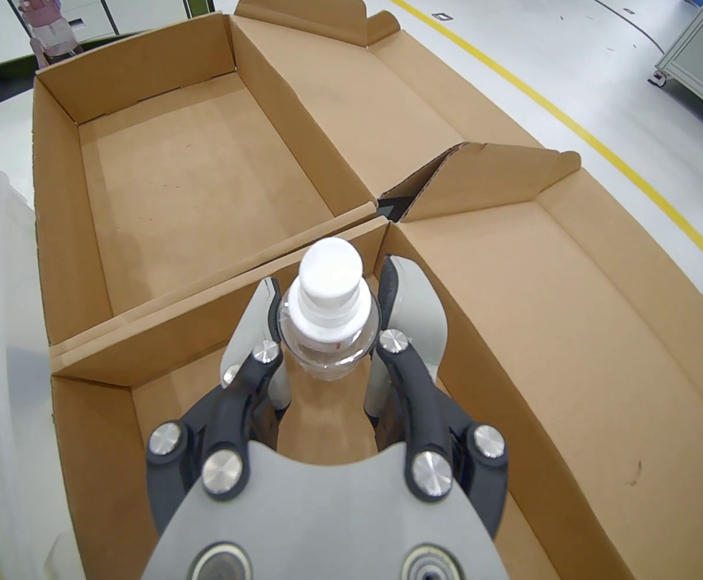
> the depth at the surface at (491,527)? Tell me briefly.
The distance between the lens and the surface at (491,527) is 0.058 meters.
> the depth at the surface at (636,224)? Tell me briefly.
The distance between the lens and the surface at (636,224) is 0.260 meters.
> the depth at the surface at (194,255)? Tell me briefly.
The distance between the lens and the surface at (194,255) is 0.236 meters.
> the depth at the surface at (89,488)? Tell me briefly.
The distance between the lens and the surface at (89,488) is 0.126 meters.
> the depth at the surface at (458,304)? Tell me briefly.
The distance between the lens and the surface at (458,304) is 0.159 meters.
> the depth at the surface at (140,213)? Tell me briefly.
The distance between the lens and the surface at (140,213) is 0.249 meters.
